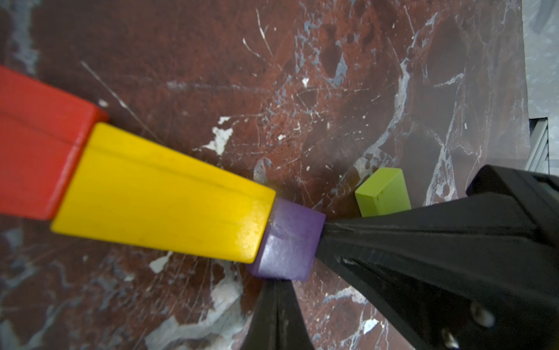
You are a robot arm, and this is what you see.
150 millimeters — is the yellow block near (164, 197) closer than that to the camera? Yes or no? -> Yes
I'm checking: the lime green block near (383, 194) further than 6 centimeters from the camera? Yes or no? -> Yes
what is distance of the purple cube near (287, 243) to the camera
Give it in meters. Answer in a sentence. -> The purple cube near (287, 243) has a depth from the camera of 0.083 meters.
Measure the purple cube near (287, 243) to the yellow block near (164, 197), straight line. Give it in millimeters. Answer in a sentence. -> The segment joining the purple cube near (287, 243) and the yellow block near (164, 197) has a length of 50 millimeters.
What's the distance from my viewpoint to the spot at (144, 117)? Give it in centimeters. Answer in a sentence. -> The distance between the lens and the spot at (144, 117) is 6.8 centimeters.
